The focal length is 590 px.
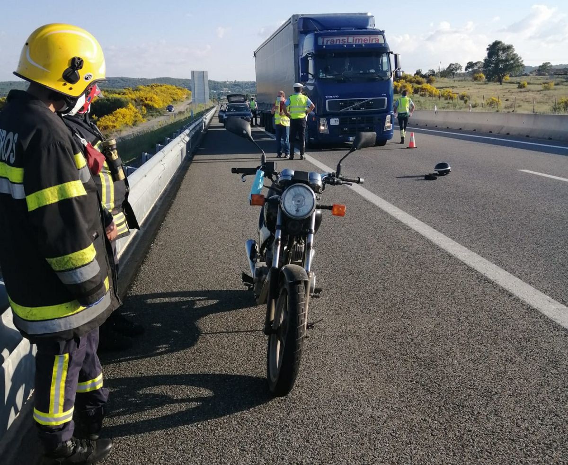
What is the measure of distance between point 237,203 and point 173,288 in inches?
177

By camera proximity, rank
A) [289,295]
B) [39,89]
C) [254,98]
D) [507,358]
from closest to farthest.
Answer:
1. [39,89]
2. [289,295]
3. [507,358]
4. [254,98]

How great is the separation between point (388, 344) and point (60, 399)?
7.61 feet

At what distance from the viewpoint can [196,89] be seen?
67812mm

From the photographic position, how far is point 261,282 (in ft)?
13.9

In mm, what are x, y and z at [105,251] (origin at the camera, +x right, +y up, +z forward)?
(-857, -90, 2850)

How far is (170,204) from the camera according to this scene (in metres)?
10.1

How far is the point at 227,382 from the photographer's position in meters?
3.73

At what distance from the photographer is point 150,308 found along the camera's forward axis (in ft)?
16.5

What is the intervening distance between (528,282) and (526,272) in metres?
0.33

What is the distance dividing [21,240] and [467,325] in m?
3.27

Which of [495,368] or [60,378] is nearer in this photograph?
[60,378]

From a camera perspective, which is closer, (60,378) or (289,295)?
(60,378)

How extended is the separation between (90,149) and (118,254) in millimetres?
3642

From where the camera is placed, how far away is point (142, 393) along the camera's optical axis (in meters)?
3.61

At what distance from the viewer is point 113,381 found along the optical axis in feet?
12.3

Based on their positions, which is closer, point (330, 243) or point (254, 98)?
point (330, 243)

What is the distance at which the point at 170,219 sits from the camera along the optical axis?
8.77m

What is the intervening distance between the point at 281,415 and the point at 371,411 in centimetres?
50

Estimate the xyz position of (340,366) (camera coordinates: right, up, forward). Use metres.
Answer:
(0.37, -0.88, 3.91)

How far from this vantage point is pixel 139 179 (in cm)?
800

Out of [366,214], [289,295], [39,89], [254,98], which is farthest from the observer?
[254,98]

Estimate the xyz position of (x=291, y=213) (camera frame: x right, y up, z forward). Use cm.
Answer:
(5, 12, 369)
